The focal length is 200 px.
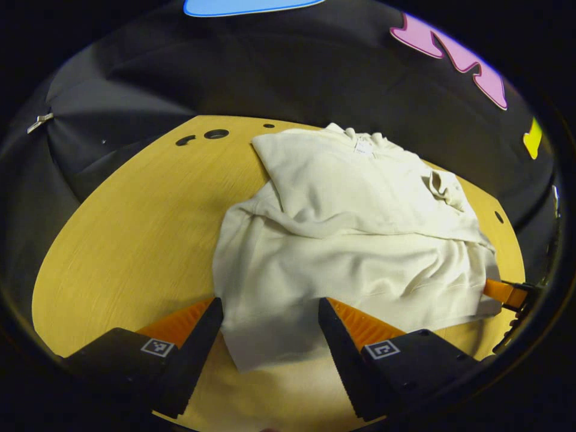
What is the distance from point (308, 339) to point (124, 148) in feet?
2.180

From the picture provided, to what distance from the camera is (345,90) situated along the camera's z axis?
12.02 inches

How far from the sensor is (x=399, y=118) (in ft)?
1.067

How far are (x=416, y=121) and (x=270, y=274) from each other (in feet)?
1.508

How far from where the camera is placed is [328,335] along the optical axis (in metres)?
0.103

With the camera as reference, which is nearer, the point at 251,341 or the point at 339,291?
the point at 251,341

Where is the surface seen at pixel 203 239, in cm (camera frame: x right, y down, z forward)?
(-9.0, 2.9, 19.0)

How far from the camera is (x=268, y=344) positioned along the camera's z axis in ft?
0.403

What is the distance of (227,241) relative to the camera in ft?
0.590

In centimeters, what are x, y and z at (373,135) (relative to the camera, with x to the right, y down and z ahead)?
(21.1, -22.2, 39.8)

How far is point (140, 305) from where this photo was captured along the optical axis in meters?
0.126

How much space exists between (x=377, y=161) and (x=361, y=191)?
0.478 ft

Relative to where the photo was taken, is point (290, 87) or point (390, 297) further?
point (290, 87)

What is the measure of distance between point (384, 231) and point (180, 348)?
0.245m

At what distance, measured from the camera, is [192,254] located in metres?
0.176

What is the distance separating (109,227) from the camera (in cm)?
17.7

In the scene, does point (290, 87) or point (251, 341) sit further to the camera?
point (290, 87)

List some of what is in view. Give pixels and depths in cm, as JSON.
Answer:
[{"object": "yellow wooden worktop", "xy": [143, 228], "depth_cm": 18.6}, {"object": "soft cream knit garment", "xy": [353, 240], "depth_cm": 20.8}]
